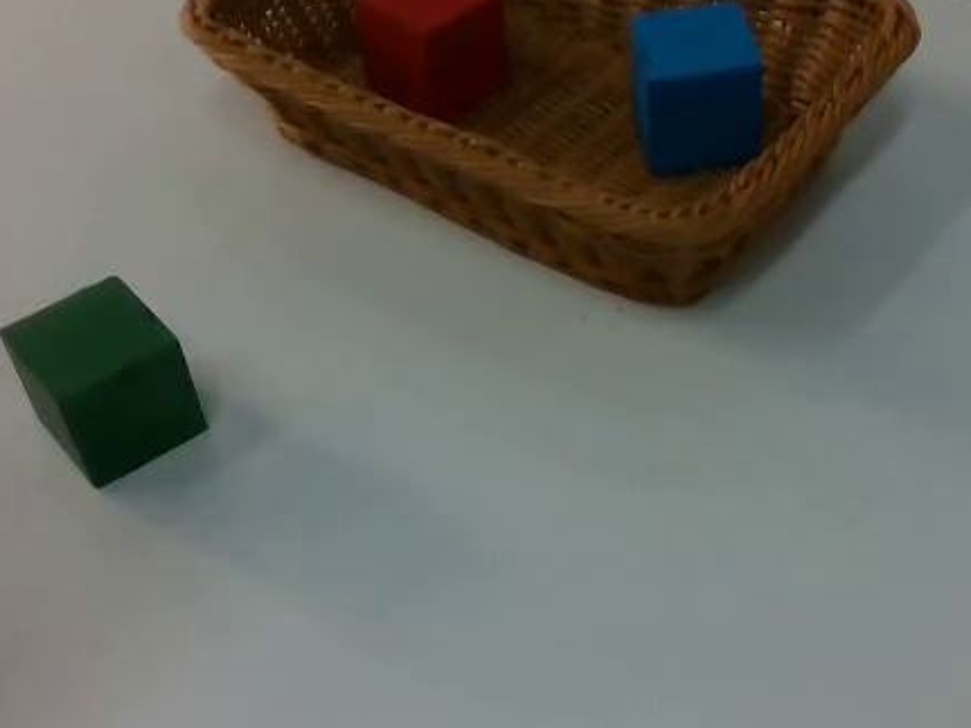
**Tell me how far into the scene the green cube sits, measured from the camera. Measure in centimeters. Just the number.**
49.4

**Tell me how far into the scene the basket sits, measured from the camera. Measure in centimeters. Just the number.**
53.0

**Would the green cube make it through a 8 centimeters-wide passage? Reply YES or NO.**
YES

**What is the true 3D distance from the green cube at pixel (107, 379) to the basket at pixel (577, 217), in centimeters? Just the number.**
18.5

